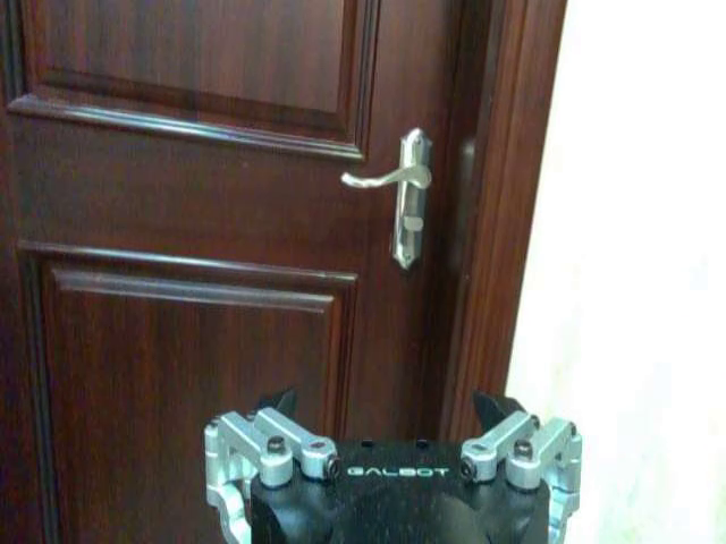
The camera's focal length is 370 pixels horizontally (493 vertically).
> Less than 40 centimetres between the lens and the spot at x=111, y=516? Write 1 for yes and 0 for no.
0
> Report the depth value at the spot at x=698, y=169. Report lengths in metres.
0.475 metres
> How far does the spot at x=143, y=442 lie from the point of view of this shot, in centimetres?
55.2 centimetres
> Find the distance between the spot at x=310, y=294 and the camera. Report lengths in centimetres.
54.0 centimetres
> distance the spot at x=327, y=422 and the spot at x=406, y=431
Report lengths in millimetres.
131 millimetres
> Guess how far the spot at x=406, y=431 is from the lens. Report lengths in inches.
23.8 inches
